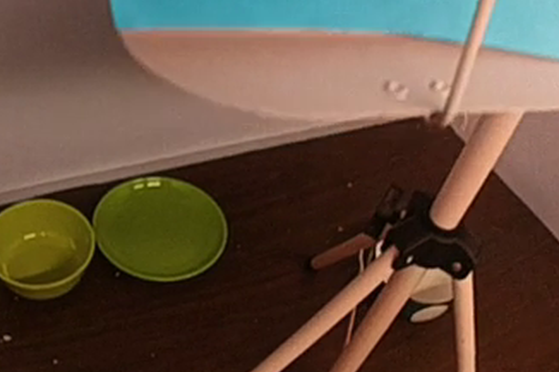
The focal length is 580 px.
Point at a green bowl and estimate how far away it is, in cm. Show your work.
Location: (40, 240)
Opposite edges: (4, 282), (76, 210)
Span in pixels = sqrt((76 - 4)^2 + (282 - 210)^2) = 102 px
Actual span ≈ 10.7 cm
Depth = focal length * actual span / span in pixels = 580 * 10.7 / 102 = 60.8 cm
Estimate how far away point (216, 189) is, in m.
0.726
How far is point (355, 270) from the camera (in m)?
0.665
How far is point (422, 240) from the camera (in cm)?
31.7
